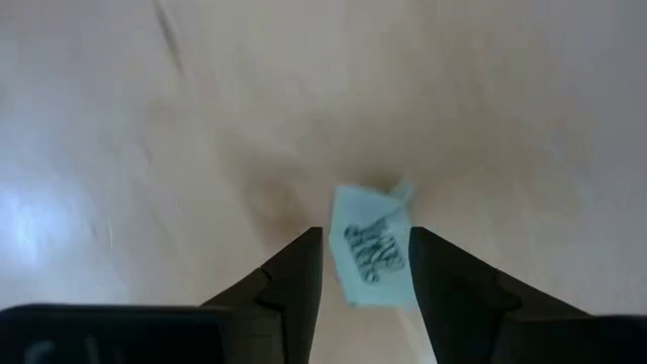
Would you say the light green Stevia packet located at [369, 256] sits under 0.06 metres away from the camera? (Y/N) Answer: N
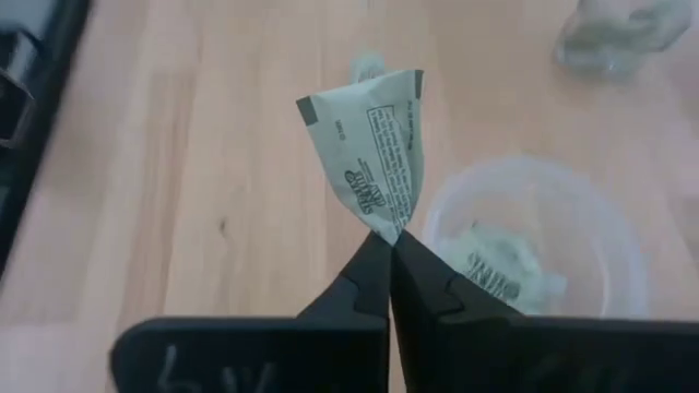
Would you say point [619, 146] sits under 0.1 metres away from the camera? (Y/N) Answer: N
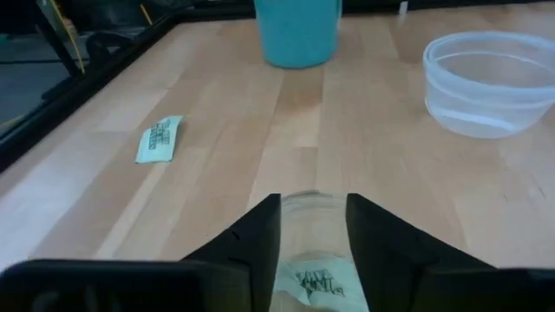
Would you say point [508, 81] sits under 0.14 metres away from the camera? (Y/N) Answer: N
